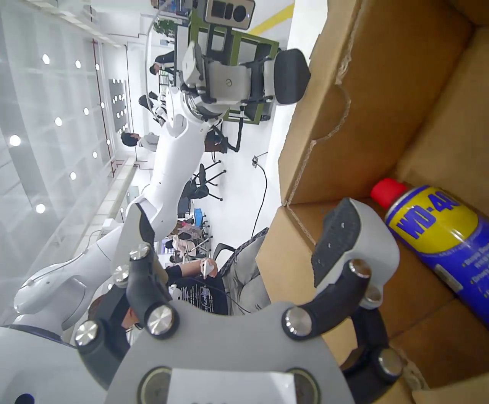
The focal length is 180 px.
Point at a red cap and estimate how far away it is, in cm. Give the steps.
Location: (387, 189)
Endpoints: (377, 201), (397, 181)
Size in the image = sqrt((397 - 377)**2 + (201 - 181)**2) = 28 px
Physical size ~ 3.3 cm
Depth = focal length * physical size / size in the image = 180 * 3.3 / 28 = 21.2 cm
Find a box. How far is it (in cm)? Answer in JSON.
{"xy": [396, 98], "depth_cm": 18.1}
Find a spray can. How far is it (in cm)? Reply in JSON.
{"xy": [425, 220], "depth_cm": 15.9}
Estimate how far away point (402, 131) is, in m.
0.205
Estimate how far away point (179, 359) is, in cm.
4.8
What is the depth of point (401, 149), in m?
0.221
